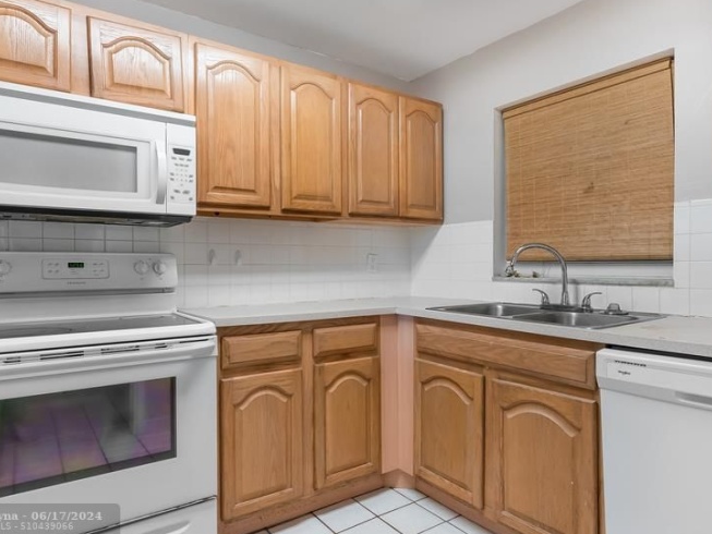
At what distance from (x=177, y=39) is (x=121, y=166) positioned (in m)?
0.60

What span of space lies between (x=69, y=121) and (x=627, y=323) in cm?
205

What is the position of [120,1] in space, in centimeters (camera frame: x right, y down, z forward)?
(-103, -117, 217)

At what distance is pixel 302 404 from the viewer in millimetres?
2041

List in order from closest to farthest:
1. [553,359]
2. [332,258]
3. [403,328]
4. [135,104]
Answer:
[553,359] < [135,104] < [403,328] < [332,258]

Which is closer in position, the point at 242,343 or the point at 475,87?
the point at 242,343

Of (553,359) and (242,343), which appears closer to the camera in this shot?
(553,359)

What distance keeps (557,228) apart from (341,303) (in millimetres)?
1166

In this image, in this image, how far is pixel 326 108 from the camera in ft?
7.73

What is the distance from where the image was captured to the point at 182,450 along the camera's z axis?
1.69m

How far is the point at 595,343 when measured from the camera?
145 cm

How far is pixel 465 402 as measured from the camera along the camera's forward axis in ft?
6.31

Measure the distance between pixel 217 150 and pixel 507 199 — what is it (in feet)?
4.91

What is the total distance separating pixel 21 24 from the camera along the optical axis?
5.65ft

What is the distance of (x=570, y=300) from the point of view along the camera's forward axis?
214cm

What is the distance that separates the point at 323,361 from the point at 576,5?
1.97m

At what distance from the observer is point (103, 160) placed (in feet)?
5.80

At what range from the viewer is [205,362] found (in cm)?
174

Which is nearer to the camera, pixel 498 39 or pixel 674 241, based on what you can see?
pixel 674 241

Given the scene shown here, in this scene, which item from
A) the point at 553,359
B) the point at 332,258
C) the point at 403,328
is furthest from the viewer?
the point at 332,258

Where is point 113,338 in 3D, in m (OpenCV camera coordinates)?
(-0.76, 0.23, 1.56)

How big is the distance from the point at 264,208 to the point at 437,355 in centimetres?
102

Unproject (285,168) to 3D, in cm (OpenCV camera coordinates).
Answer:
(-32, -46, 224)
